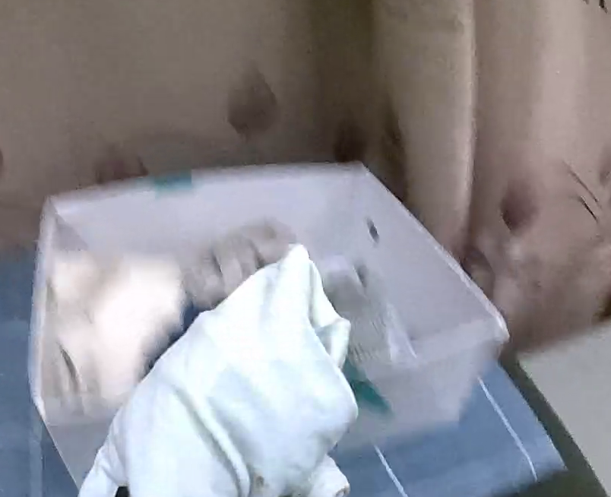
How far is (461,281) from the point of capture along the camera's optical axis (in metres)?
0.33

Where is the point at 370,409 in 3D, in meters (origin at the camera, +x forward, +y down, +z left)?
(0.277, 0.097, -0.043)

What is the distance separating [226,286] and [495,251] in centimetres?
41.9

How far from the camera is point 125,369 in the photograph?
0.848 ft

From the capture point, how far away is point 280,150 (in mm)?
546

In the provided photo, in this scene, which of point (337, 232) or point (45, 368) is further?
point (337, 232)

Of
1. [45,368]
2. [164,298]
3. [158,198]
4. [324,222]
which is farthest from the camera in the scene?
[324,222]

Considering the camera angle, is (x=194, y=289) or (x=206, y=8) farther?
(x=206, y=8)

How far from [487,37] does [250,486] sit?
514 mm

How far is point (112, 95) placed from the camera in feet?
1.39

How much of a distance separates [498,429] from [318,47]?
0.40 m

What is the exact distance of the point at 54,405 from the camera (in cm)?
19.5

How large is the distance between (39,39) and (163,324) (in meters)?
0.29

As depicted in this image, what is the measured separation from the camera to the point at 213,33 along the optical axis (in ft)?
1.36

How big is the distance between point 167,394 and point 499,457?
31.7 centimetres

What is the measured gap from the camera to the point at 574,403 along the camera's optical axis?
43.6 centimetres

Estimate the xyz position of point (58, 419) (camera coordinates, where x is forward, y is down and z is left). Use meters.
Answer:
(0.191, 0.080, 0.118)

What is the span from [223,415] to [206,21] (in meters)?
0.40

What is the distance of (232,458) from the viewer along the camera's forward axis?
9.6 cm

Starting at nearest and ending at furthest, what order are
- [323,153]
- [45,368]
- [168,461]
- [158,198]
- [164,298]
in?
1. [168,461]
2. [45,368]
3. [164,298]
4. [158,198]
5. [323,153]

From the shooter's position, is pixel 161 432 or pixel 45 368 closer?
pixel 161 432

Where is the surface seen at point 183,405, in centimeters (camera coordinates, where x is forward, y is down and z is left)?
(10.2, 3.7, 2.8)

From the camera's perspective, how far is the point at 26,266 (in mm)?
443
